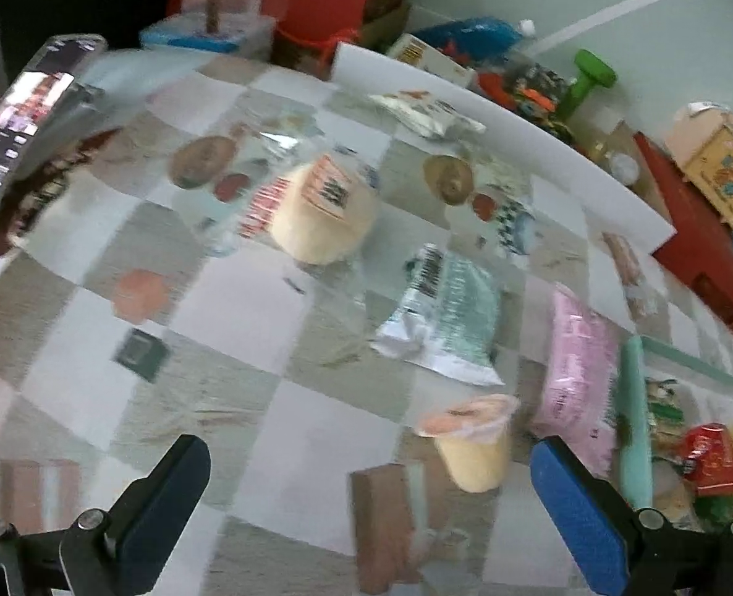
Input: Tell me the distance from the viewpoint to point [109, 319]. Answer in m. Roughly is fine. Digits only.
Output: 0.16
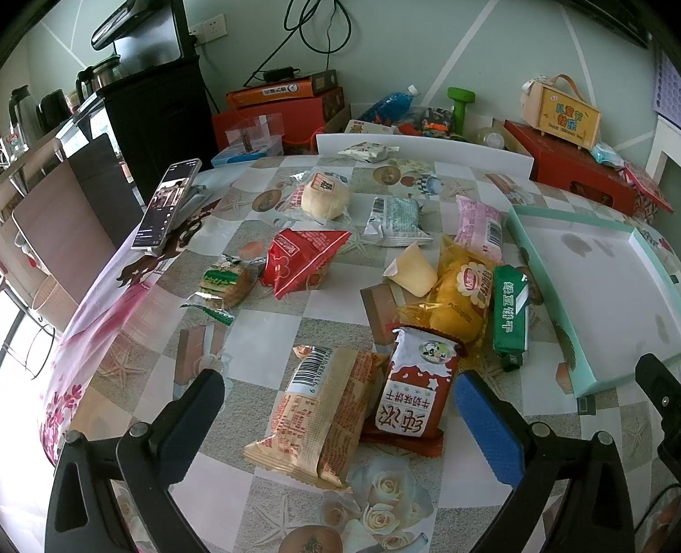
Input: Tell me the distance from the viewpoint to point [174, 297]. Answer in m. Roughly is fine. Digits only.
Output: 0.25
